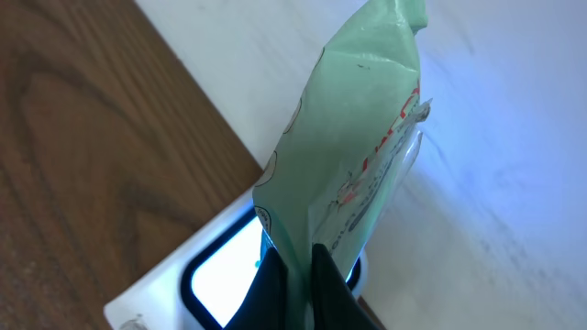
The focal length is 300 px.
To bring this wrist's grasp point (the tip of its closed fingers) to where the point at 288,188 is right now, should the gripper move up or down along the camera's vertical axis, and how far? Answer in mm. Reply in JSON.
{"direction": "up", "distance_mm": 27}

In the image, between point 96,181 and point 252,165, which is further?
point 252,165

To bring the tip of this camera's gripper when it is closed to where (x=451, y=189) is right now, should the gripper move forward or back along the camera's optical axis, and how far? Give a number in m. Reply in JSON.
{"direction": "forward", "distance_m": 0.086}

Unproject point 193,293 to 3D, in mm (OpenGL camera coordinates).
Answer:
(-45, -61, -138)

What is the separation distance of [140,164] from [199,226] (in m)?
0.06

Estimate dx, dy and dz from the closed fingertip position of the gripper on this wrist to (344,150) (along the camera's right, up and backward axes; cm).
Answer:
(1.8, 3.9, -0.1)

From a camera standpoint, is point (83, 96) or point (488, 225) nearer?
point (488, 225)

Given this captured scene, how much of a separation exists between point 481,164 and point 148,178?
0.21 metres

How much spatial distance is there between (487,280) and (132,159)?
10.11 inches

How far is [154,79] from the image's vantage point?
24.5cm

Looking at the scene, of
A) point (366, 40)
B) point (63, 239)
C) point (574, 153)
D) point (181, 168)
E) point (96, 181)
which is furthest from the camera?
point (181, 168)

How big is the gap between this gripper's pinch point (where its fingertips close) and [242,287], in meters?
0.06

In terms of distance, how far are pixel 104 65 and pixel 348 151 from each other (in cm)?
21.8

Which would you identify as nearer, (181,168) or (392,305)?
(181,168)

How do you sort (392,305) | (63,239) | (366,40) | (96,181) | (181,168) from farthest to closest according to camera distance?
(392,305), (181,168), (96,181), (63,239), (366,40)

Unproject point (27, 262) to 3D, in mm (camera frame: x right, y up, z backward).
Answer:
(-143, -54, -160)

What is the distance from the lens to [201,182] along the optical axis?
23.4 centimetres

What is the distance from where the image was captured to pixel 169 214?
0.21 m

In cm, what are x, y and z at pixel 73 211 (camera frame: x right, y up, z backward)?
(-13.2, -2.9, -18.0)

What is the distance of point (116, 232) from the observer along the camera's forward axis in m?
0.19

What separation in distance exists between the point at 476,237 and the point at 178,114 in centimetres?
23.5

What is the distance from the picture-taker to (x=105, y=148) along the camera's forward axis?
8.02 inches

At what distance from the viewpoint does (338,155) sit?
9.5 centimetres

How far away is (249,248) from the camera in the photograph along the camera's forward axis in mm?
151

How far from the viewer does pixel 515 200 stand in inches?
6.44

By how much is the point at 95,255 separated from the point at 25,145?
0.08 metres

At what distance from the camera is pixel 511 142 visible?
15.3 cm
